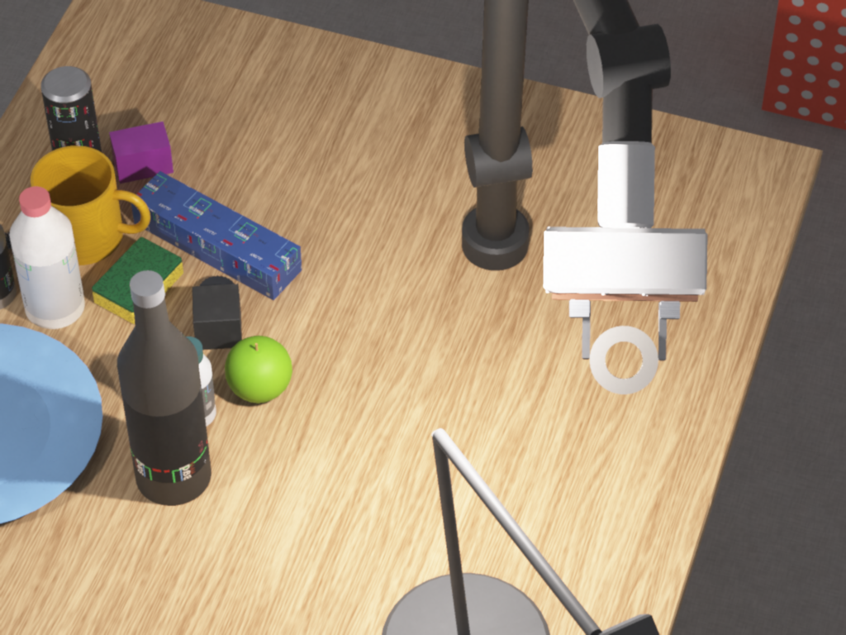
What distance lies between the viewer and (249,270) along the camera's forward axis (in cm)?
254.8

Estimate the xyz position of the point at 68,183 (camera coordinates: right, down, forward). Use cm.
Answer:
(-38.0, -14.4, 261.1)

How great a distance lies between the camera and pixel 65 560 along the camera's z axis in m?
2.36

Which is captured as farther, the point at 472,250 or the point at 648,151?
the point at 472,250

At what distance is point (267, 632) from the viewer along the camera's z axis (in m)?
2.31

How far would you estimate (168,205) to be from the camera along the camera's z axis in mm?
2589

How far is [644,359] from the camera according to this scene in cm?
205.7

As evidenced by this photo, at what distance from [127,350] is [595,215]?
61.5cm

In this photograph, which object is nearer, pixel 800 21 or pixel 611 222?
pixel 611 222

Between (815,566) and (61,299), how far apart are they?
111.6 cm

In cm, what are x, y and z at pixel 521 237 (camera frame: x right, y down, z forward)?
(10.4, -8.4, 256.9)

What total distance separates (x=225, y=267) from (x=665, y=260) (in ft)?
2.18

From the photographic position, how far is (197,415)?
2.31 m

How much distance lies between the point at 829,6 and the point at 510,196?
3.454ft

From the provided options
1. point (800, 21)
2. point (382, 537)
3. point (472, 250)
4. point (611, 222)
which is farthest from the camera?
point (800, 21)

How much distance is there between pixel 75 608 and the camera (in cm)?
232.7

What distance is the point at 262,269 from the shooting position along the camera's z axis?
2534 mm
